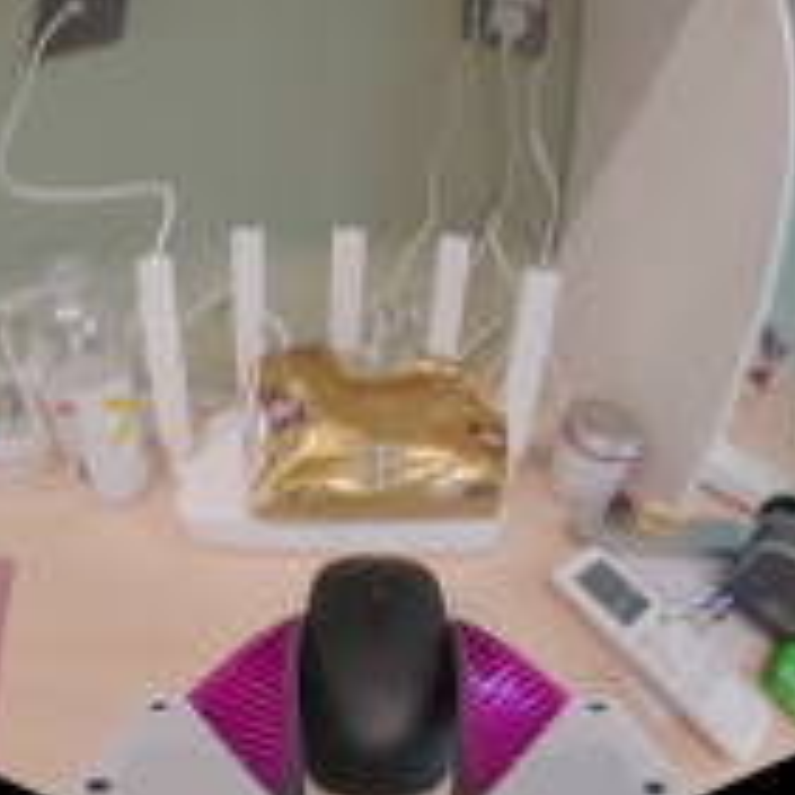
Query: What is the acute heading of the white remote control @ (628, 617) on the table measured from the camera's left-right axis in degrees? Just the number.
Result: 52
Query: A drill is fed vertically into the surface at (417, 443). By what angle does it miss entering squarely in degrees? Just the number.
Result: 56
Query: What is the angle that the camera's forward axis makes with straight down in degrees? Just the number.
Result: 60
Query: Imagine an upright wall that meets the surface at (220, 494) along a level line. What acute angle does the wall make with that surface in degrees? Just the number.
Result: 87
